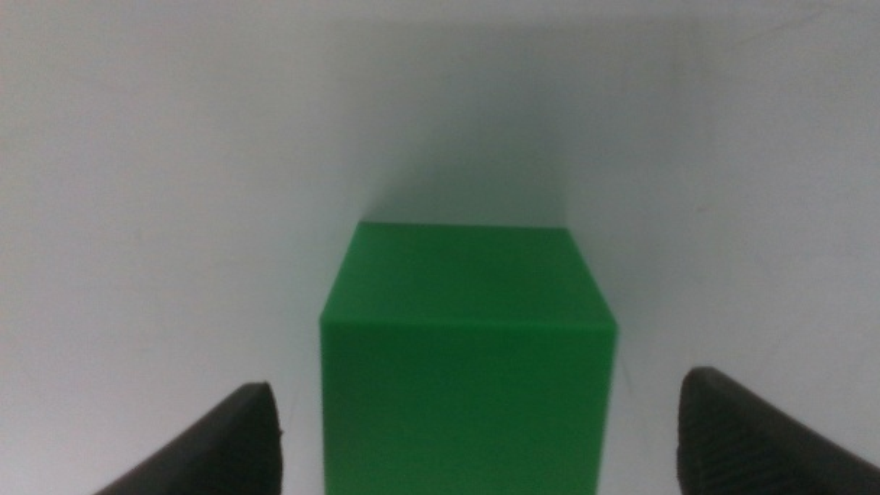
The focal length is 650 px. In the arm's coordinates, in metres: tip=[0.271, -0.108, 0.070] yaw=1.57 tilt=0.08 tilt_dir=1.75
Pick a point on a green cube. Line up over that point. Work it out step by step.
Green cube: at (466, 369)
Where the gripper would land: (484, 431)
Offset right in the picture: about -0.003 m
Offset up in the picture: about 0.014 m
Picture right, in the arm's axes = (cos(yaw), sin(yaw)) = (cos(1.57), sin(1.57)) = (0.001, 1.000)
Picture up, in the arm's axes = (-sin(yaw), cos(yaw)) = (-1.000, 0.001)
Move = offset right * picture right + offset up * picture up = -0.003 * (0.001, 1.000) + 0.014 * (-1.000, 0.001) = (-0.014, -0.003) m
Target = tip + move = (0.271, -0.108) + (-0.014, -0.003) = (0.257, -0.111) m
Length of the move = sqrt((-0.014)^2 + (-0.003)^2) = 0.014 m
Lined up before the move (within 0.02 m)? 0.014 < 0.02, so yes
